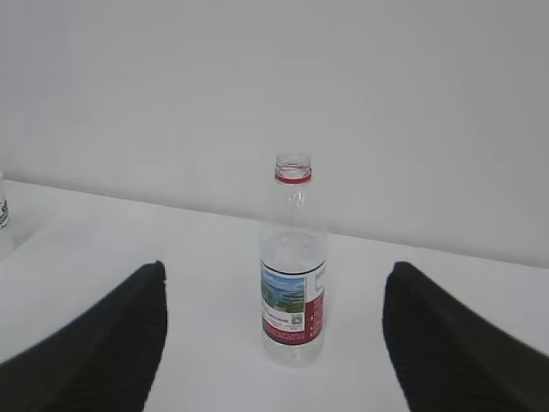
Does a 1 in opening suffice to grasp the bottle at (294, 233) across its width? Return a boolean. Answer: false
